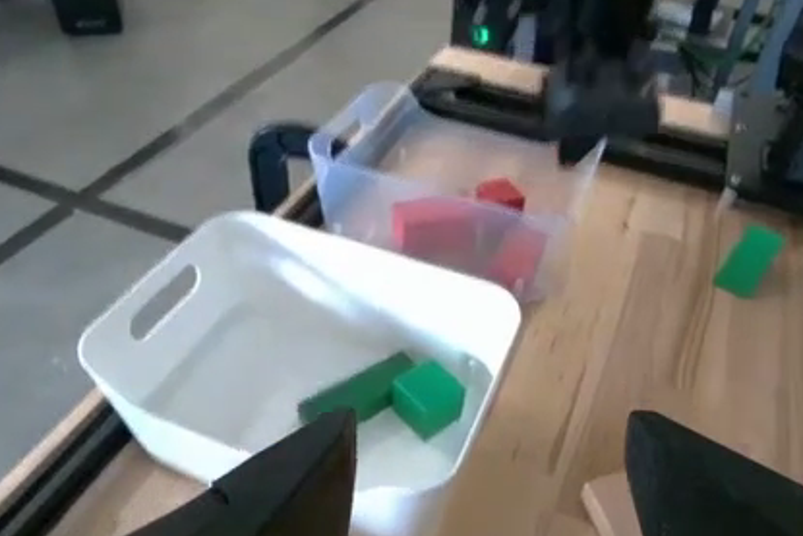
Q1. What's the remaining forward stroke to the red block at (521, 252)?
A1. 32 centimetres

Q2. Tell me if the red block at (521, 252) is further right than the fingers. Answer yes or no.
A2. yes

